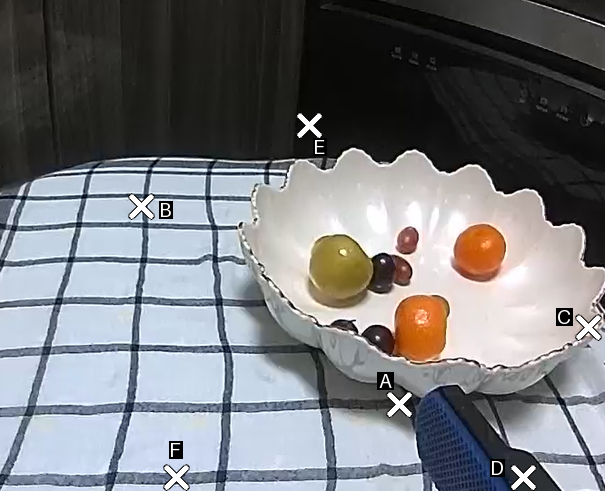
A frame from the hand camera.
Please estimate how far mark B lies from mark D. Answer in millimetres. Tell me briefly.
Somewhere around 482 millimetres.
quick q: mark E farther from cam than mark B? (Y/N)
Y
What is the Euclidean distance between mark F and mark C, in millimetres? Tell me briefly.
Approximately 282 millimetres.
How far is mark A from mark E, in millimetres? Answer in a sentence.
The distance is about 615 millimetres.
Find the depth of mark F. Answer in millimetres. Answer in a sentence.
Its depth is about 286 millimetres.
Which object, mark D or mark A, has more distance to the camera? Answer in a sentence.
Mark A lies farther out.
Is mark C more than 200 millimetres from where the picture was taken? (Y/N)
Y
